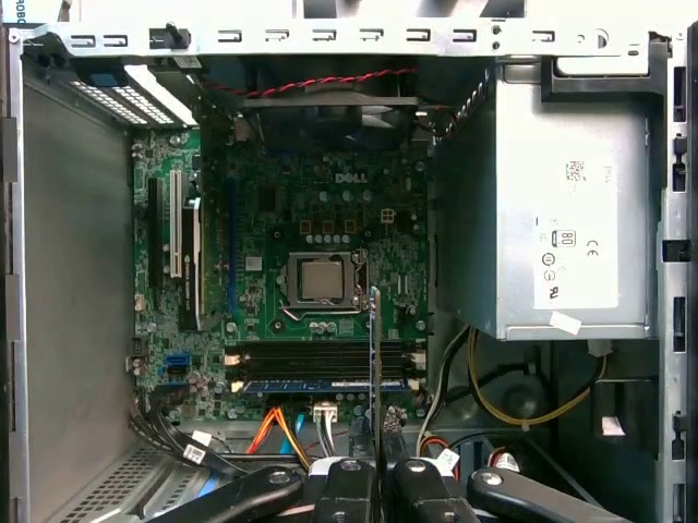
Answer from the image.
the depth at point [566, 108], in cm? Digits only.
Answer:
21.5
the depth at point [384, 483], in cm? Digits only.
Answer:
11.8
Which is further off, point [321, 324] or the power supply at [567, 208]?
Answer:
point [321, 324]
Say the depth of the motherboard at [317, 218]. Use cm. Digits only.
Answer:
35.7
